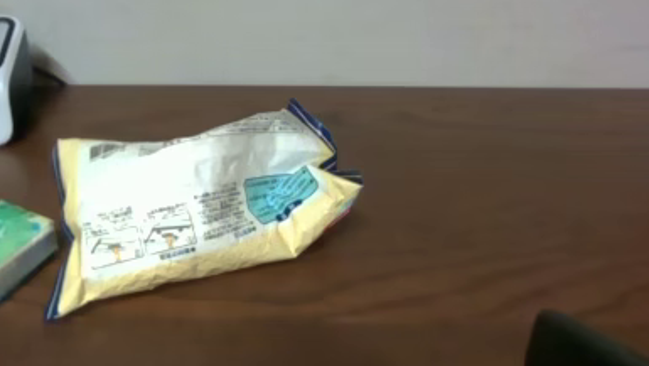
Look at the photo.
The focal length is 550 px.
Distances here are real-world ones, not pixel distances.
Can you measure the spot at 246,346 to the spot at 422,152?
I get 26.2cm.

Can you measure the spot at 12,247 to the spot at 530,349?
I get 29.9cm.

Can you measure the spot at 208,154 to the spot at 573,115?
I get 40.6cm.

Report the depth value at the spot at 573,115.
The depth is 58.1cm.

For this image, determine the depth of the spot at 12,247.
Close to 30.3cm.

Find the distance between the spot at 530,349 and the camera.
The spot at 530,349 sits about 10.3cm away.

